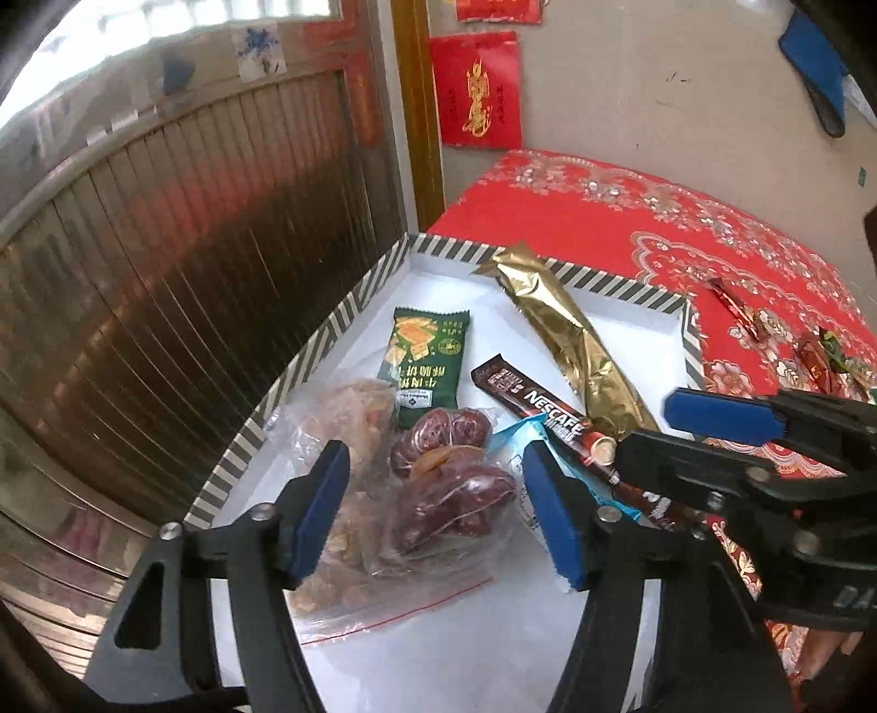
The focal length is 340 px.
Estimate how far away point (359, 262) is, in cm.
59.0
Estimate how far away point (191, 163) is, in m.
0.235
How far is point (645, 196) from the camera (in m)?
0.401
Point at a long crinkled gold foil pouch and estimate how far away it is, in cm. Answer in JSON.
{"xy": [616, 409], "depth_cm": 15.2}
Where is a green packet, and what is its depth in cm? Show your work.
Location: (425, 350)
Edges: (383, 361), (460, 373)
Size in pixels = √((460 - 383)² + (373 - 361)²) = 78 px
Physical size ≈ 4.7 cm
Distance from the camera = focal length · physical size / size in pixels = 340 · 4.7 / 78 = 20.5 cm
